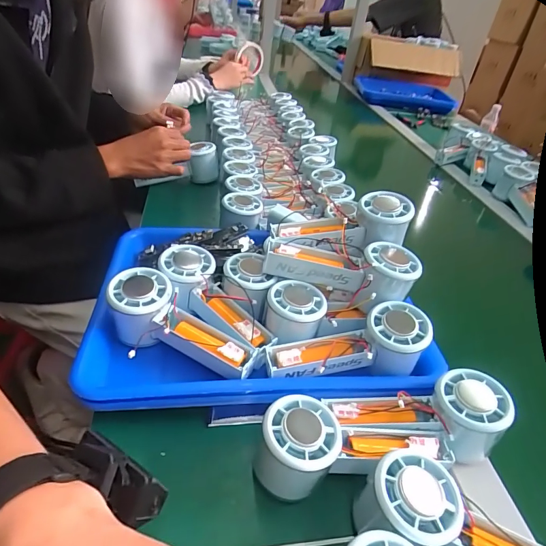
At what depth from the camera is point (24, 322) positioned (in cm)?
62.7

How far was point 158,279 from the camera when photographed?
0.379 meters

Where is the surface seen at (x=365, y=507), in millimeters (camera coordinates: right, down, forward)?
(68, 173, 288)

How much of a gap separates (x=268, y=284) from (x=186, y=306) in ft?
0.284

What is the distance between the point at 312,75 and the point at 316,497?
2360 mm

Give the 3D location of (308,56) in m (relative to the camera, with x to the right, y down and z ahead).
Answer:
(0.189, -1.164, 2.102)

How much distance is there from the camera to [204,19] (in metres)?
2.402

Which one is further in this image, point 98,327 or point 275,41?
point 275,41

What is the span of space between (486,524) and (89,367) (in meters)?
0.323

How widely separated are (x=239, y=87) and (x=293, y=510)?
1.036 metres

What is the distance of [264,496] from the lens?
0.302 meters

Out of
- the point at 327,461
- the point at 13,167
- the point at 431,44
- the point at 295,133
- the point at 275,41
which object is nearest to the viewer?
the point at 327,461

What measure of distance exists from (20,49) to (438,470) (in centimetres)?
65.8

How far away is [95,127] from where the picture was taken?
0.856 m

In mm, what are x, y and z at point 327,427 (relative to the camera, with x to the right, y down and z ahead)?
(40, 114, 287)

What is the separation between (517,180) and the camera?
745 millimetres

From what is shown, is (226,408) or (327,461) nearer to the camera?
(327,461)

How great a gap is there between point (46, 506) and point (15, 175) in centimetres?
50.4

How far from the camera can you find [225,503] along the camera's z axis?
29.4cm

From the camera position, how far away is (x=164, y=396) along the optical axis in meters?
0.321

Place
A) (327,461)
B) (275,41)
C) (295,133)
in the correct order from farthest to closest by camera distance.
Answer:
(275,41), (295,133), (327,461)

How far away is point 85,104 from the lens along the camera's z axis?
829mm

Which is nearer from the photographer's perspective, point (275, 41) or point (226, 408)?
point (226, 408)
